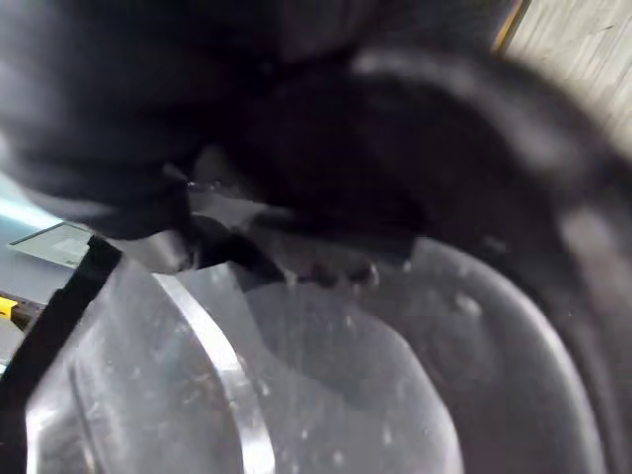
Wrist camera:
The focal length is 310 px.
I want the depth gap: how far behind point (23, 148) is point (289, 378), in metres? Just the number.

0.033

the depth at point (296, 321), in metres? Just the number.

0.095

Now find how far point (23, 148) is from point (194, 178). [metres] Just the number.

0.050

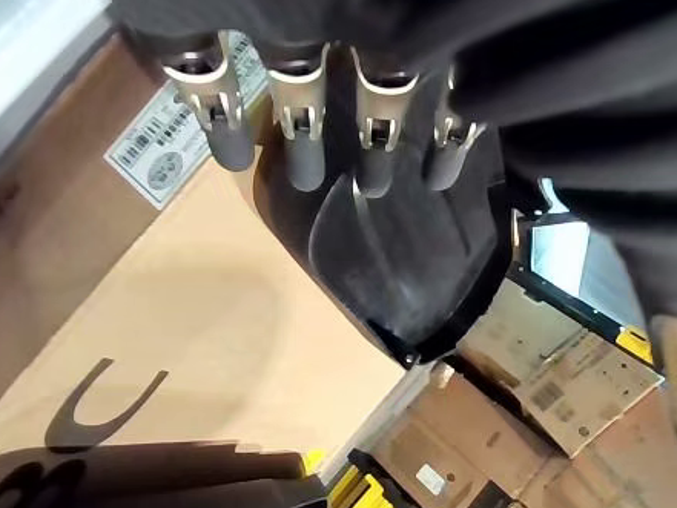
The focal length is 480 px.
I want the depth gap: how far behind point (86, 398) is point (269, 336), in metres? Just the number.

0.059

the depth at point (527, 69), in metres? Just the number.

0.061

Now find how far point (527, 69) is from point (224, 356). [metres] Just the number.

0.227

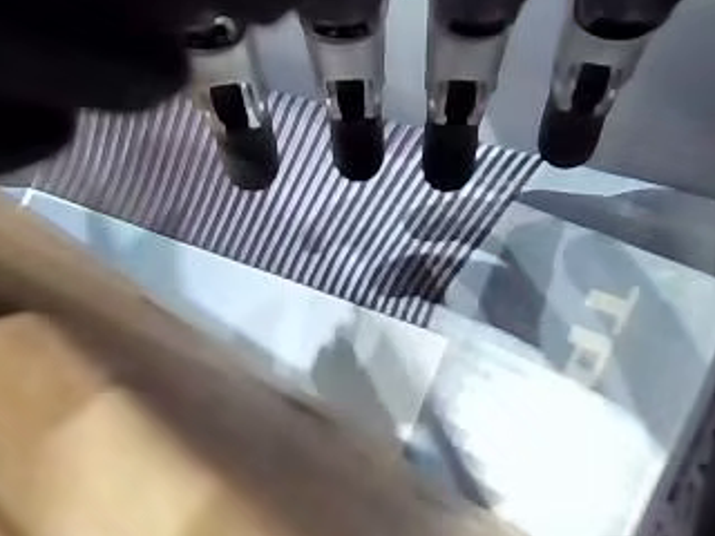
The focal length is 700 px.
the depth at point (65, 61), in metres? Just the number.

0.068

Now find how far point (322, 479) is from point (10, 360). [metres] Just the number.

0.040

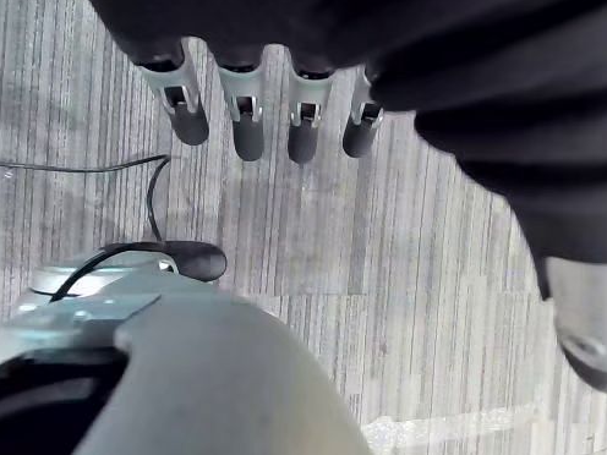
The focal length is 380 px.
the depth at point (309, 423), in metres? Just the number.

0.070

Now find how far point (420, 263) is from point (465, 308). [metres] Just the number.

0.158

